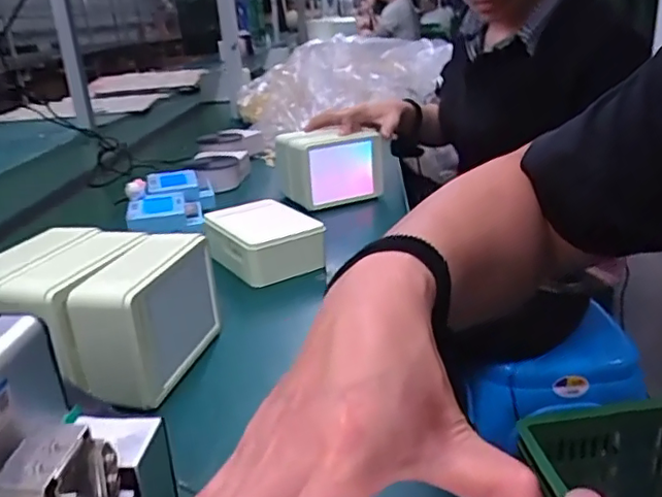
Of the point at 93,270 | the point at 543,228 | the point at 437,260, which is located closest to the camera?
the point at 437,260

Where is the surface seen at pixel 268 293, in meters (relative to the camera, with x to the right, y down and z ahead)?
(-0.070, 0.050, 0.668)

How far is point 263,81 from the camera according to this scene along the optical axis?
5.004ft

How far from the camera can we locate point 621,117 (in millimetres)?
339

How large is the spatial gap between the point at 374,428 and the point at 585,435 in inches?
33.58

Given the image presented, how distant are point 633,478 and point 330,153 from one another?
0.723 metres

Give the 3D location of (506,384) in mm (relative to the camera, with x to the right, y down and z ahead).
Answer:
(288, 222, 980)

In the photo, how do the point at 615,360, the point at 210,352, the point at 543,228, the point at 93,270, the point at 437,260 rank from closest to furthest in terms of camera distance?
the point at 437,260 < the point at 543,228 < the point at 93,270 < the point at 210,352 < the point at 615,360

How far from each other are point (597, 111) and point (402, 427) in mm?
245

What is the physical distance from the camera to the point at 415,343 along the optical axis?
9.71 inches

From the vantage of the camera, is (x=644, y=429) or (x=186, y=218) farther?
(x=644, y=429)

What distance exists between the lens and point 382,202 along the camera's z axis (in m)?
0.938

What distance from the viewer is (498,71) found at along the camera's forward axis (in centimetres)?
85.0

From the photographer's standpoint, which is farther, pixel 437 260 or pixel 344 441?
pixel 437 260

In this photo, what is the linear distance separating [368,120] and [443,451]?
29.71 inches

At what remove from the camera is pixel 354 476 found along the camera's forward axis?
20.0 centimetres

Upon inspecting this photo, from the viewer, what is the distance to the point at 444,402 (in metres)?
0.240

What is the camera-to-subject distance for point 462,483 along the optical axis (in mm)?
222

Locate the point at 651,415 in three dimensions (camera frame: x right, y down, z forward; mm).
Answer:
(506, 263, 945)

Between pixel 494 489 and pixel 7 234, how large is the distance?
1.022 metres

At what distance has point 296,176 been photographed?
3.060 feet

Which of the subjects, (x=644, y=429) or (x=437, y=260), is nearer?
(x=437, y=260)

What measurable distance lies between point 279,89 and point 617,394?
875mm
